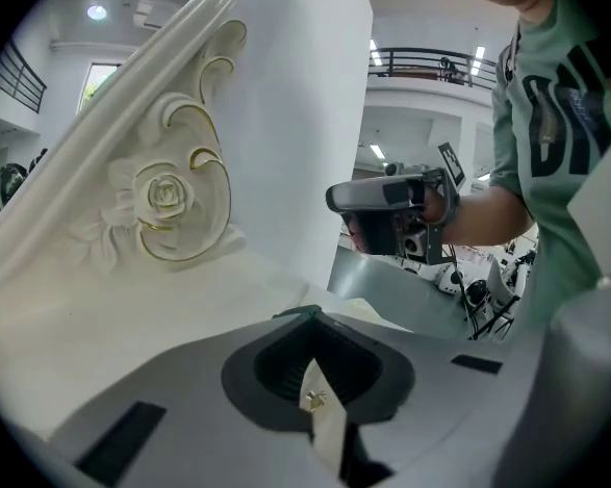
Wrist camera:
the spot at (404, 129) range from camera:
224.9 centimeters
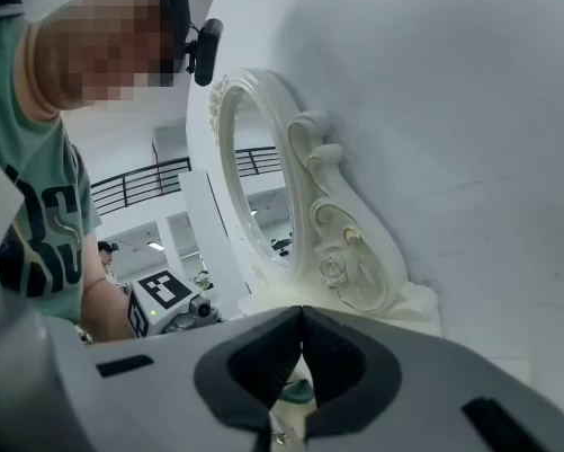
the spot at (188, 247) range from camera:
380.6 centimeters
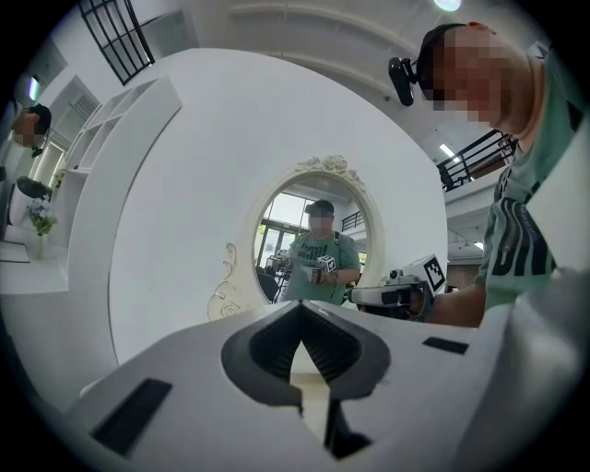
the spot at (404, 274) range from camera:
23.9 centimeters
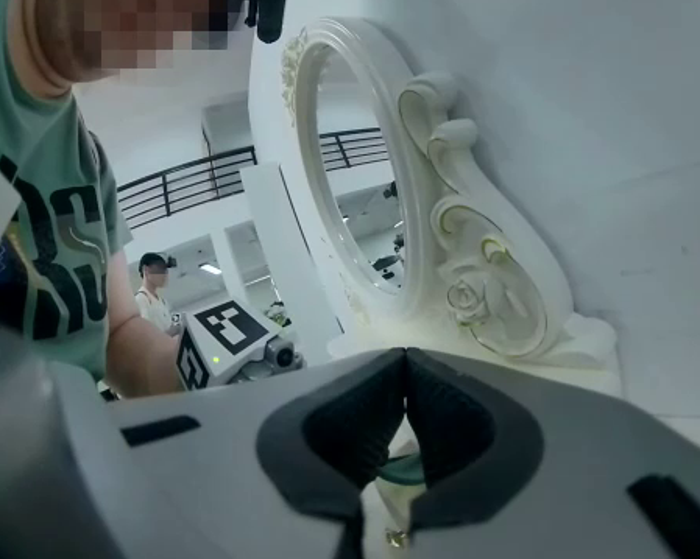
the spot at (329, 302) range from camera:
143.0 centimeters
